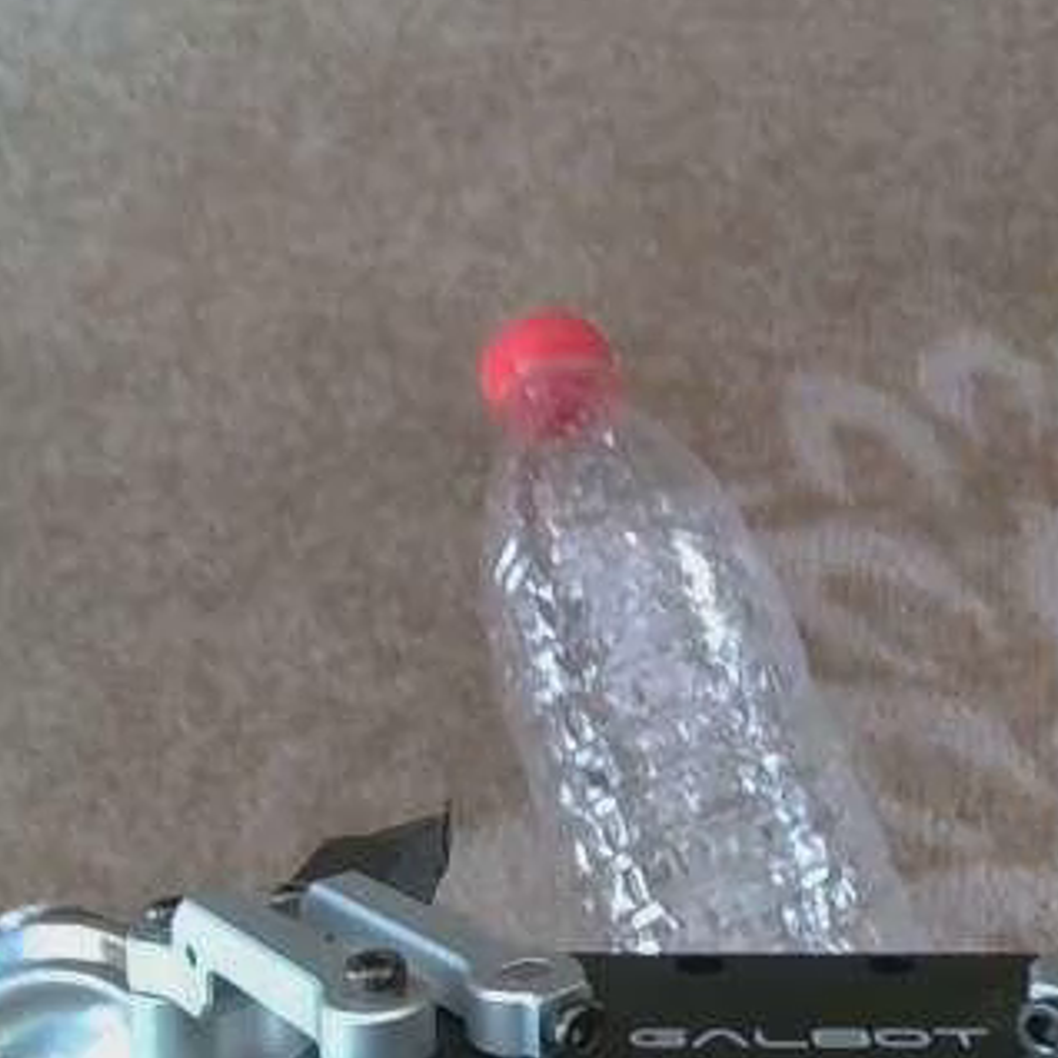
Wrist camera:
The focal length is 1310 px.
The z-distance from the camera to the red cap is 30.1 centimeters.
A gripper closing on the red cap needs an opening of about 3.2 centimeters.
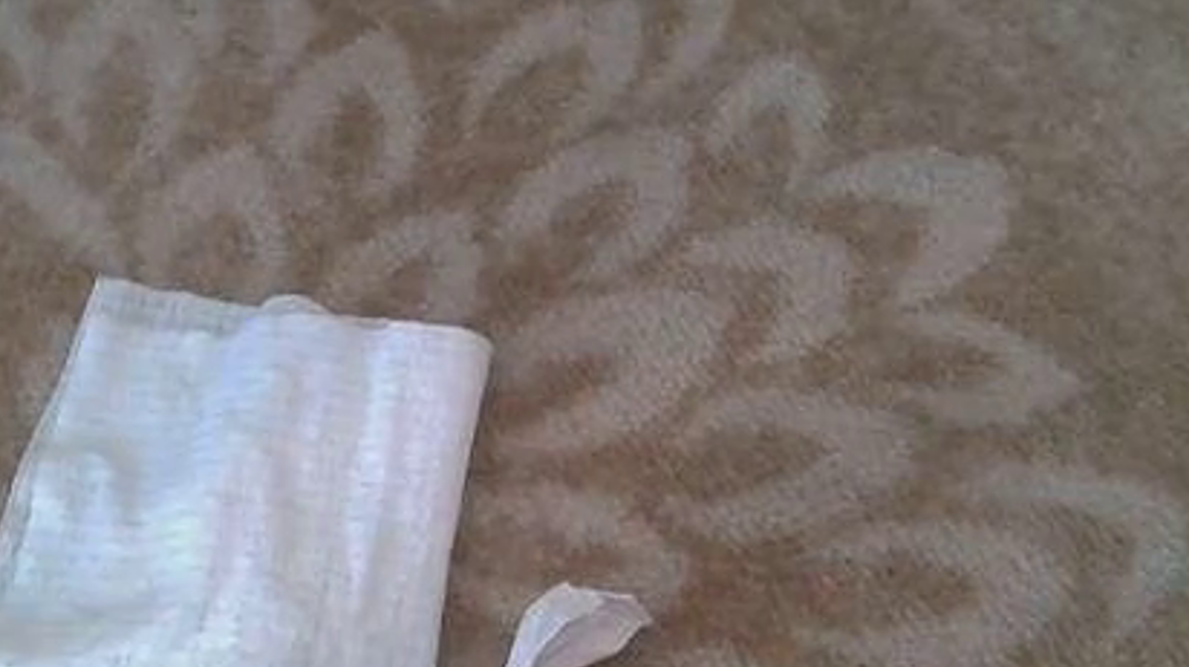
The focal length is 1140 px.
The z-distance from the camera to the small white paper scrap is 23.7 centimeters.
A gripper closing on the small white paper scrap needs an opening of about 1.7 centimeters.
